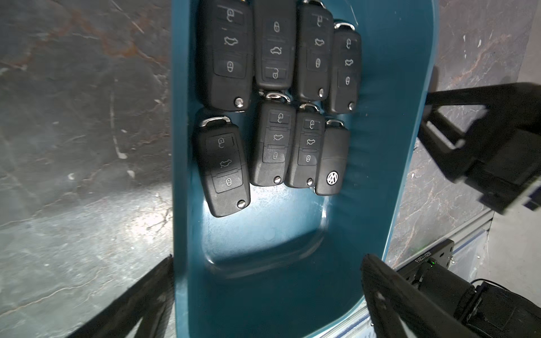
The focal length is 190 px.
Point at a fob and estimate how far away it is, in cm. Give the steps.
Location: (218, 141)
Edges: (213, 117), (232, 213)
Size in pixels = sqrt((232 - 213)^2 + (213 - 117)^2) = 98 px
Physical size: about 6.7 cm
Distance = focal length * physical size / size in pixels = 190 * 6.7 / 98 = 13.0 cm
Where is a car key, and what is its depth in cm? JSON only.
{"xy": [310, 120], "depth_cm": 15.6}
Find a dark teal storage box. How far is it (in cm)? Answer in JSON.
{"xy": [267, 273], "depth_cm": 18.5}
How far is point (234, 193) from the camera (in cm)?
14.0
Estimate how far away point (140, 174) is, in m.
0.13
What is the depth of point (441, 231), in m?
0.37
